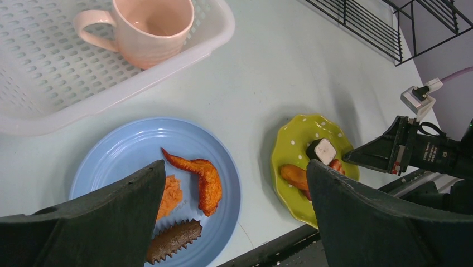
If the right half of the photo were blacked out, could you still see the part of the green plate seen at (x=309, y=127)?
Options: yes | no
no
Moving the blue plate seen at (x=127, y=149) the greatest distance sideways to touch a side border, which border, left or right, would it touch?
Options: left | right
right
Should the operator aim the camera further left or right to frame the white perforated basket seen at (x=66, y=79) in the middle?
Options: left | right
left
